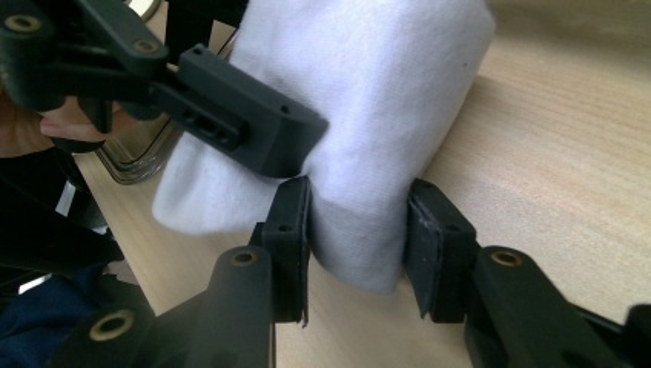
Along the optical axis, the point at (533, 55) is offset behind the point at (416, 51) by 27 mm.
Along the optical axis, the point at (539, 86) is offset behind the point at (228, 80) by 28 mm.
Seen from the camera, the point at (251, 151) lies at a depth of 92 mm.
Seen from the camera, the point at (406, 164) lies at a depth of 82 mm.
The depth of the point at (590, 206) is 90 mm.
